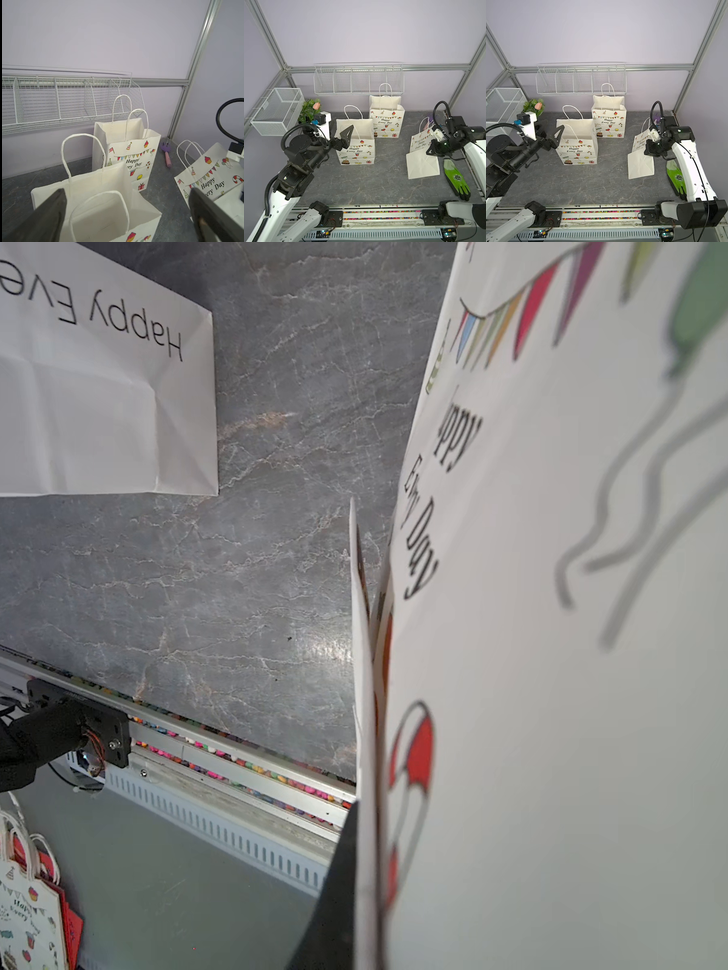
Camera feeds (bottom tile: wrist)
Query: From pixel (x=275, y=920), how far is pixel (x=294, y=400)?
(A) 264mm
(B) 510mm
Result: B
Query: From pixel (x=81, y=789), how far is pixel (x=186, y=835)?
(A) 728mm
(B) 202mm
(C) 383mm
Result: B
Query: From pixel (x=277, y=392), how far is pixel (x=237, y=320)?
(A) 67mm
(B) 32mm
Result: A
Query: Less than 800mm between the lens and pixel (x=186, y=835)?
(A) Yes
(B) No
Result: A
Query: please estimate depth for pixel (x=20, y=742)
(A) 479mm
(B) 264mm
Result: A
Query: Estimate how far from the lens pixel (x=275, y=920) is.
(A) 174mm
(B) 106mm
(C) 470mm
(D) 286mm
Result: C
